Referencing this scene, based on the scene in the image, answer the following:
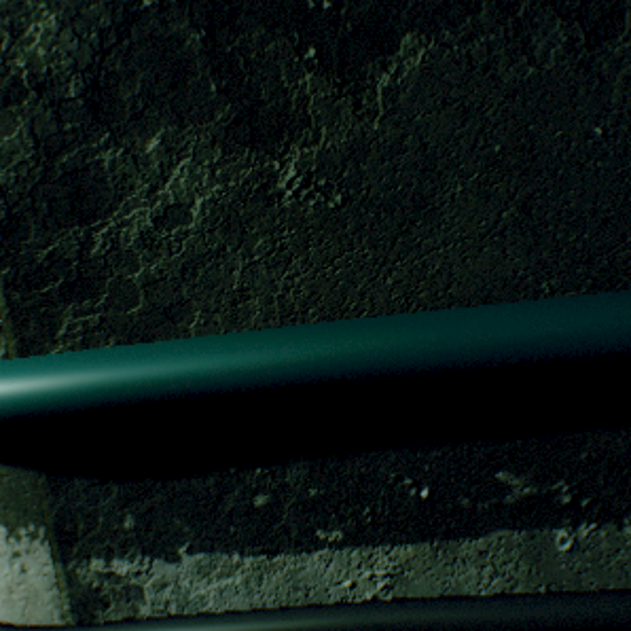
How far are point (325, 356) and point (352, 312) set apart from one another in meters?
0.13

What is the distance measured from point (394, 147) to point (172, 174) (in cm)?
35

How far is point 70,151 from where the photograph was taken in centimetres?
107

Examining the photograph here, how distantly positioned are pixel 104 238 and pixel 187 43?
0.34 meters

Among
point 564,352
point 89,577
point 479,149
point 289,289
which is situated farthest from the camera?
point 89,577

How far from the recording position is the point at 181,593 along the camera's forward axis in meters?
1.25

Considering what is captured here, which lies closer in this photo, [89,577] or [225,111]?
[225,111]

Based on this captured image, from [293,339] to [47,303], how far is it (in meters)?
0.44

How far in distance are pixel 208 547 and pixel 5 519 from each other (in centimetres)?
37

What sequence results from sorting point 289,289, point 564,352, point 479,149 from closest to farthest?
1. point 564,352
2. point 479,149
3. point 289,289

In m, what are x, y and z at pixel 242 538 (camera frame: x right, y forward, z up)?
(-0.13, 1.22, -0.39)

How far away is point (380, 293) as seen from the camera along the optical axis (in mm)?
1101

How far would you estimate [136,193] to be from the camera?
3.54 feet

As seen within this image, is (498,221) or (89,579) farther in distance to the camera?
(89,579)

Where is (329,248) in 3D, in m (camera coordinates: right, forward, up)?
(0.02, 1.09, 0.11)

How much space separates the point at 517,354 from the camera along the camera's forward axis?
3.18 feet

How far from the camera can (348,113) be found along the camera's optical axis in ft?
3.36

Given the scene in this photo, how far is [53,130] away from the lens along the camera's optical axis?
106 cm

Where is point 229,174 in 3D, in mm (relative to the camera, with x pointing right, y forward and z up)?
(-135, 1061, 225)

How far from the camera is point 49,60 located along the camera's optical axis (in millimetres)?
1020

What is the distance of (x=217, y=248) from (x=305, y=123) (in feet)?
0.81

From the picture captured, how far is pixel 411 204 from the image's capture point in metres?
1.06

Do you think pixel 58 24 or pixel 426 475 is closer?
pixel 58 24
